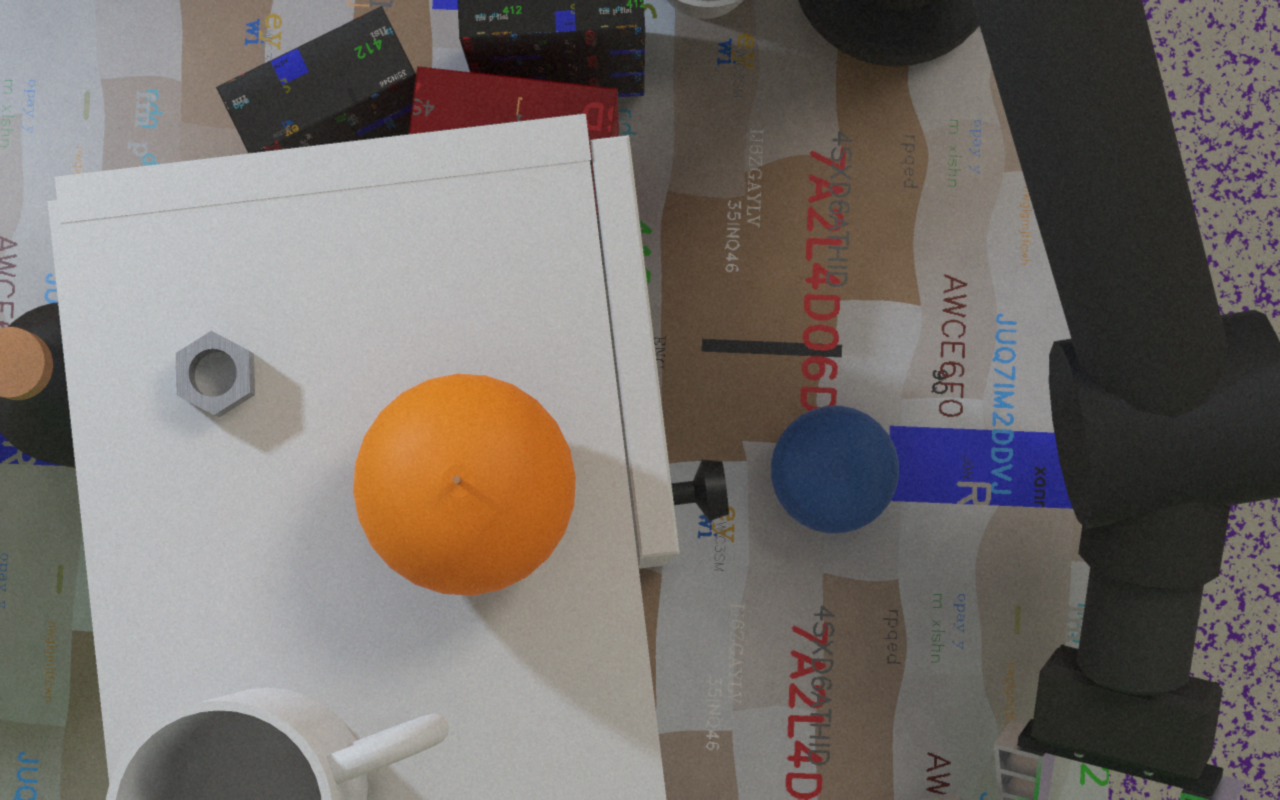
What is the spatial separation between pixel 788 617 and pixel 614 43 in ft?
1.08

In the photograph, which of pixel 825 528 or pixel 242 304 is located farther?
pixel 825 528

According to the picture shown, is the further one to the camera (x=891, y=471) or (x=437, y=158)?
(x=891, y=471)

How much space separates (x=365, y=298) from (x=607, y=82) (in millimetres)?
480

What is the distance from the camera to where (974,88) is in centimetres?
147.0

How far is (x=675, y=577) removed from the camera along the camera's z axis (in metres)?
1.45

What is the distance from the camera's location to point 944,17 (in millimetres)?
1437

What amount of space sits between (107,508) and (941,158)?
636 mm

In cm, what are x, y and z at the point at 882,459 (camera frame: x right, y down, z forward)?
(12.4, 3.0, 139.8)

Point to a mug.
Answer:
(262, 751)

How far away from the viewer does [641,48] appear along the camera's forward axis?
4.392ft

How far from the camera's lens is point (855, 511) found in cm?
139.7

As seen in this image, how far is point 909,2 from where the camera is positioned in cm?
141.8

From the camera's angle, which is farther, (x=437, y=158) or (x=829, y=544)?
(x=829, y=544)

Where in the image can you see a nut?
[191, 361]

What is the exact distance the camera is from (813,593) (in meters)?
1.45

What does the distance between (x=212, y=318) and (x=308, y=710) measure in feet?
0.49

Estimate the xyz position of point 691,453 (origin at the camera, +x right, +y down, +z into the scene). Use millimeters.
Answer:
(27, 29, 1456)

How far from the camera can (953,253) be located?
1.46 m
